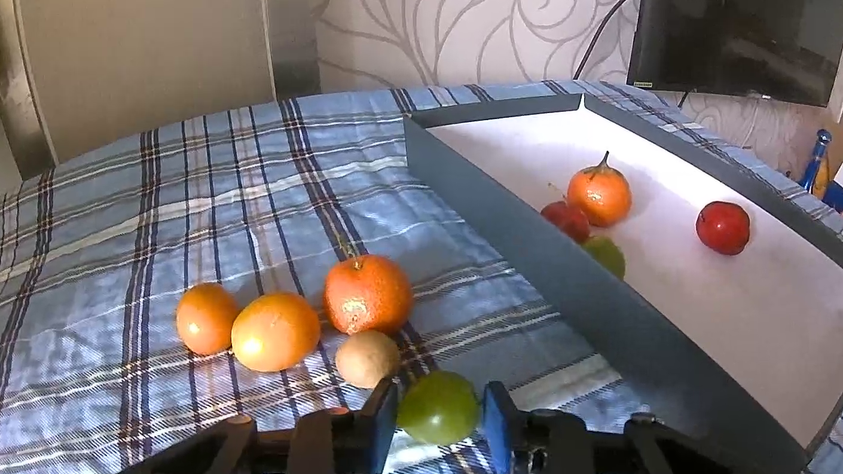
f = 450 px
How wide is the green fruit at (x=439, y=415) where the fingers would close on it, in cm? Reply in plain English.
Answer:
The green fruit at (x=439, y=415) is approximately 3 centimeters in width.
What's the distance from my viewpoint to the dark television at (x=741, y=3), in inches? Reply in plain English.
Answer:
Along the camera's viewing axis, the dark television at (x=741, y=3) is 21 inches out.
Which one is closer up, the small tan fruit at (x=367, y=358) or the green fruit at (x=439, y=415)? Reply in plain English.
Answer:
Looking at the small tan fruit at (x=367, y=358) and the green fruit at (x=439, y=415), the camera sits closer to the green fruit.
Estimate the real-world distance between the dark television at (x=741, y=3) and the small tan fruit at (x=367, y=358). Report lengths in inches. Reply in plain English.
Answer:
From the dark television at (x=741, y=3) to the small tan fruit at (x=367, y=358) it is 34 inches.
